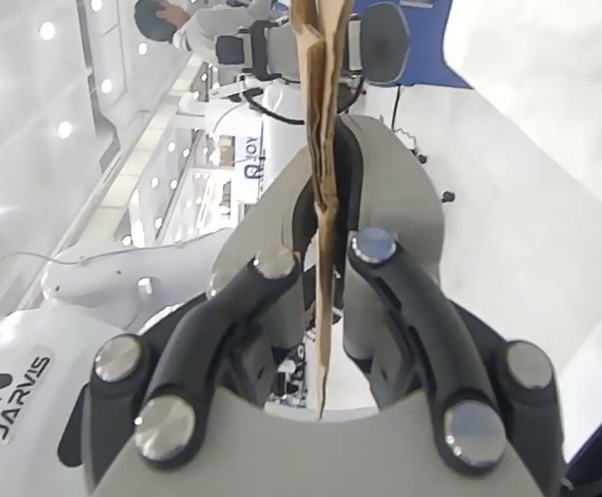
The cardboard at (325,157) — depth, in m? 0.100
The point at (39,143) — depth, in m? 4.387
The point at (540,216) — depth, in m? 1.398
The point at (492,132) — depth, in m? 1.679
The point at (241,348) — depth, in m? 0.084
The point at (377,321) — depth, in m? 0.090
How far are the cardboard at (325,157) and the point at (39,143) from each other, in m? 5.255
Could you work out the distance between the point at (241,348) and the point at (540,216), in m? 1.557
